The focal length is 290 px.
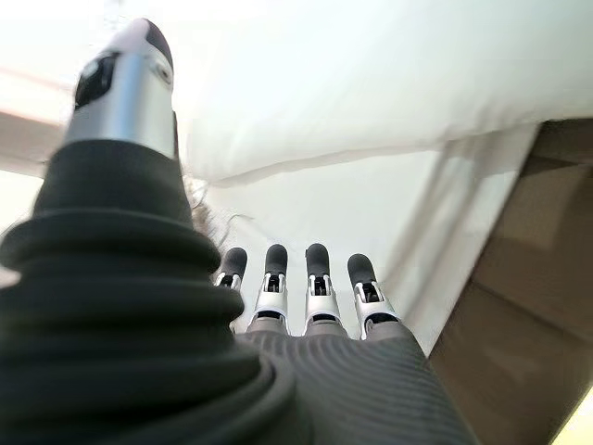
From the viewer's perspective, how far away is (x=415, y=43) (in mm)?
386

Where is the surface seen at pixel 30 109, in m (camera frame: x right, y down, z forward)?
(-2.045, -0.779, 2.446)

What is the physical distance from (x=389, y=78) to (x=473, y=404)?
0.51 m

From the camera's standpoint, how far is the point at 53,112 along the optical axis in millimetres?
2536

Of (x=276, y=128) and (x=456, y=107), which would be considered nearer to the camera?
(x=456, y=107)

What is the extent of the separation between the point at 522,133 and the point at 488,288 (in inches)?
9.28

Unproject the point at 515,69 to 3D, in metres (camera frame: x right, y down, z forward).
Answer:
(0.263, -0.147, 0.324)

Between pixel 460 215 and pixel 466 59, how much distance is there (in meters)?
0.22

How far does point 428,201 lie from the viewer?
1.407 ft

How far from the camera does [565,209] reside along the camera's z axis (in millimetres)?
402

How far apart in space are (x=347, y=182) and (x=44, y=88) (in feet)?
9.67

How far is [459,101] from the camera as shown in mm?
359

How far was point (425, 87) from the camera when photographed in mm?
376

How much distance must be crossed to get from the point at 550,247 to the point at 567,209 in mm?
57

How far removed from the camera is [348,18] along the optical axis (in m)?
0.50

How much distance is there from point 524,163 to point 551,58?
17.8 centimetres

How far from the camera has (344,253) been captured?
50.0 cm

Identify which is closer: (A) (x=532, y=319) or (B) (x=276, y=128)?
(A) (x=532, y=319)

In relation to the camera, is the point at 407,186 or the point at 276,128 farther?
the point at 276,128

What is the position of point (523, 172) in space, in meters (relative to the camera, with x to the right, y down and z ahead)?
(0.367, -0.046, 0.437)

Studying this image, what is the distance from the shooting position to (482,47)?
0.34 metres
